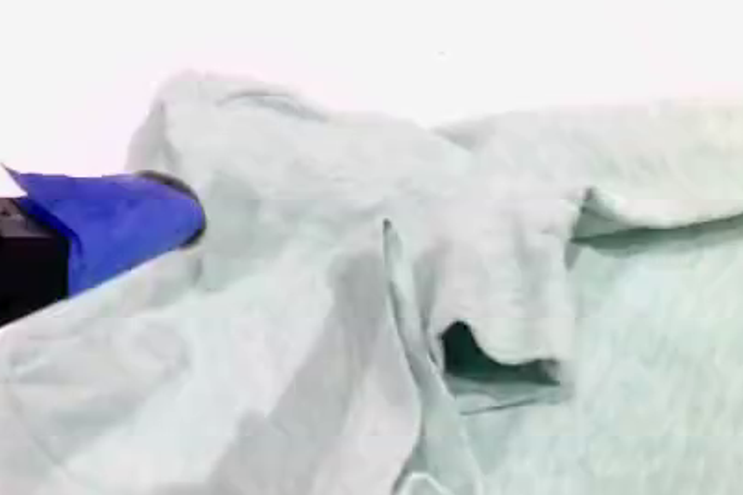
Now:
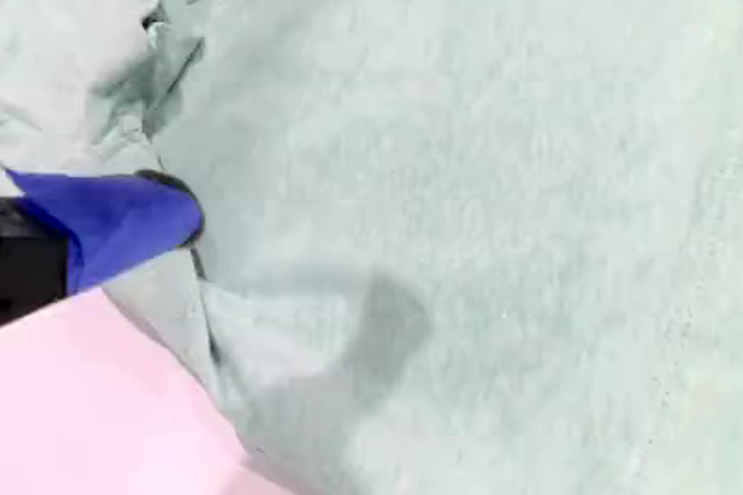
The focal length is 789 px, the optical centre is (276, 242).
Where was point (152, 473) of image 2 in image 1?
out of view
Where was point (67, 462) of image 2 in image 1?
out of view
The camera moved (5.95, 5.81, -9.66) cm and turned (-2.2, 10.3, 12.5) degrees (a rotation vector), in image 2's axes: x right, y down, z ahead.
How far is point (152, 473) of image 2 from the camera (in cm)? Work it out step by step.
Match in image 1: out of view, so can't triangulate
Depth ≈ 19.8 cm
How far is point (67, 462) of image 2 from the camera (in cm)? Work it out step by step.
Match in image 1: out of view, so can't triangulate
Depth ≈ 21.3 cm
